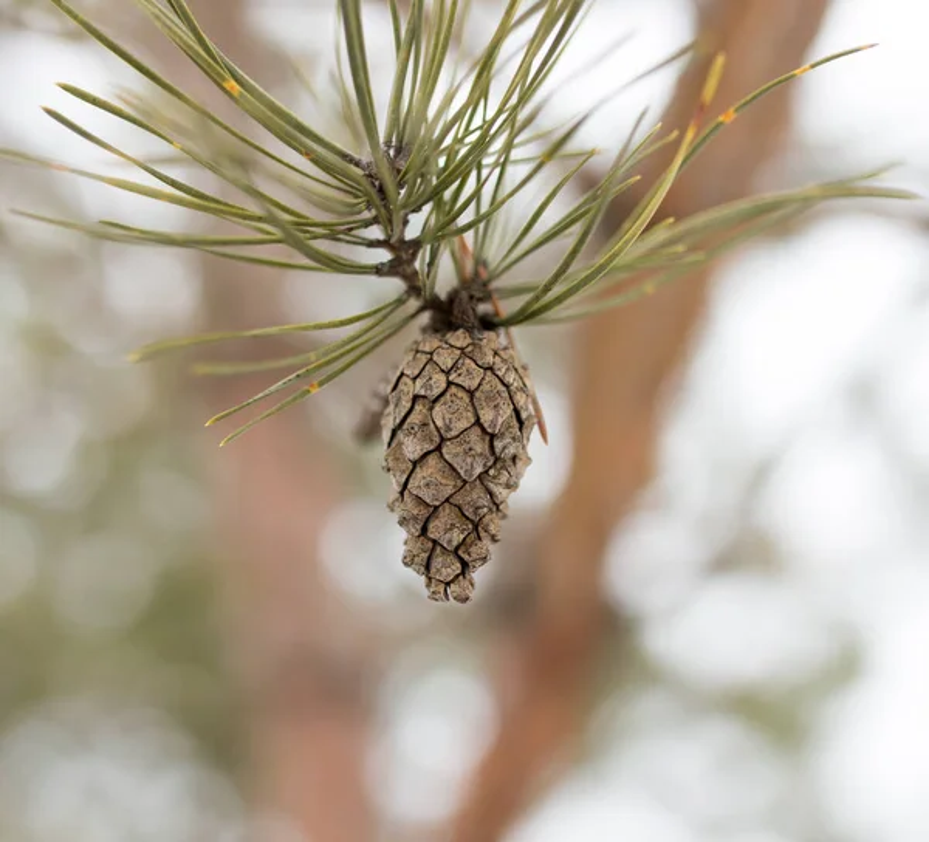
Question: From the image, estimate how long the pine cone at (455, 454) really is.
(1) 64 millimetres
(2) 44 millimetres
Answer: 2

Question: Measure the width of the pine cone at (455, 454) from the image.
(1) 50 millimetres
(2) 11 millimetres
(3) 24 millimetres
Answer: 3

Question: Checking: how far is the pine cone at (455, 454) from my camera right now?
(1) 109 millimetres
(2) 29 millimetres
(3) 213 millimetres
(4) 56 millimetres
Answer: 3

